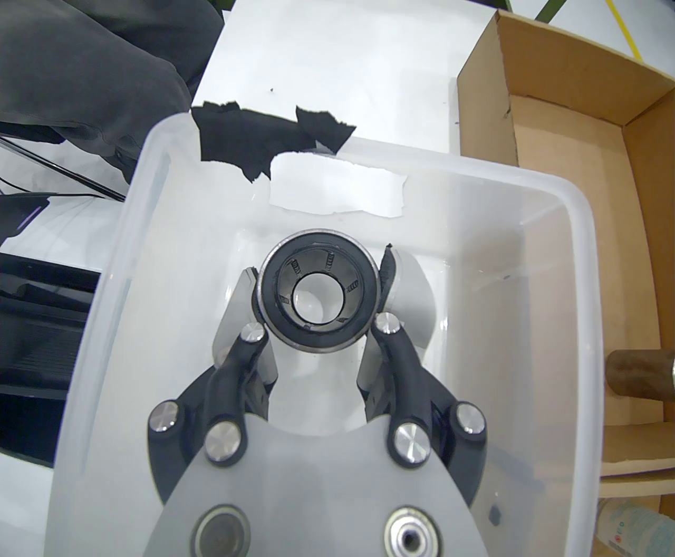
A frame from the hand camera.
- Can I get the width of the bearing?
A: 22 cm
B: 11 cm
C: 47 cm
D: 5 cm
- D
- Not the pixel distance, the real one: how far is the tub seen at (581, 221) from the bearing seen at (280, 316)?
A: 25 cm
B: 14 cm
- B
